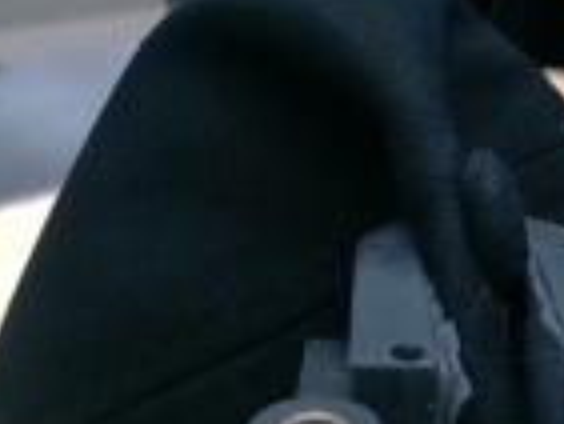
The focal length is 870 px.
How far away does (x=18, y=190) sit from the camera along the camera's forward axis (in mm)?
1762

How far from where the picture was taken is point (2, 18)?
4.914ft

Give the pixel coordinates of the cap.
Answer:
(234,202)

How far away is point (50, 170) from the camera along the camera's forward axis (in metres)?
1.822

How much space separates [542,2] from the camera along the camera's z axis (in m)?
1.599

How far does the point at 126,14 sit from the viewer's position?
5.249ft

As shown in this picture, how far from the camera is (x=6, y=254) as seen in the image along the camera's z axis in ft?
1.714
